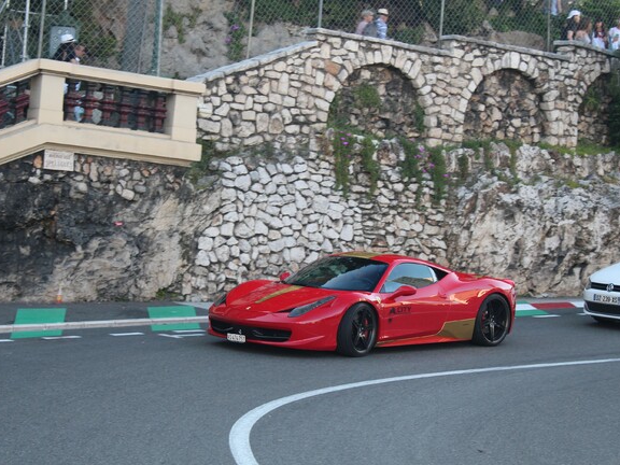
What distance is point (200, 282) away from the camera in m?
17.5

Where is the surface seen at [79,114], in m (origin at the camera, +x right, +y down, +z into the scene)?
(-3.87, -1.98, 16.34)

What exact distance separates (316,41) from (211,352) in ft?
30.6

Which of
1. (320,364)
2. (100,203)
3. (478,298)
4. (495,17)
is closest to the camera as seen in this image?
(320,364)

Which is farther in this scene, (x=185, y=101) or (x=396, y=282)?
(x=185, y=101)

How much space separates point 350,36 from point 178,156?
5062 mm

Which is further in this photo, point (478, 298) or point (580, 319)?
point (580, 319)

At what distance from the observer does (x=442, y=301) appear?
13.1 m

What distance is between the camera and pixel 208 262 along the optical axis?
1751cm

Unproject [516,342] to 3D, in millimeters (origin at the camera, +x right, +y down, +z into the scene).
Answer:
(3043, 1629, 14463)

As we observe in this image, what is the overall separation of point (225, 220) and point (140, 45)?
11.8 feet

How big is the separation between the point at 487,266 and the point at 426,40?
17.0 feet

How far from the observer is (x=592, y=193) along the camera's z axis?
22.4 meters

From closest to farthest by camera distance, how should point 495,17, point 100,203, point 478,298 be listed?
point 478,298
point 100,203
point 495,17

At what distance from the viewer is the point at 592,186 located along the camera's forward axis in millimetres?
22714

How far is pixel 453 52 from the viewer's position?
2137cm

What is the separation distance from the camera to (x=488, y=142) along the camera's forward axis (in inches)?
860

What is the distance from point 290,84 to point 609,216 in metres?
8.27

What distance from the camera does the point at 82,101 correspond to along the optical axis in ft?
52.4

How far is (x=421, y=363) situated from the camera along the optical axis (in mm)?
11941

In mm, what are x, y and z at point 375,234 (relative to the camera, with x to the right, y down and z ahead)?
(1322, 33, 19863)

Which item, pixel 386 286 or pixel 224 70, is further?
pixel 224 70

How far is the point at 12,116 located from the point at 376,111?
8151 mm
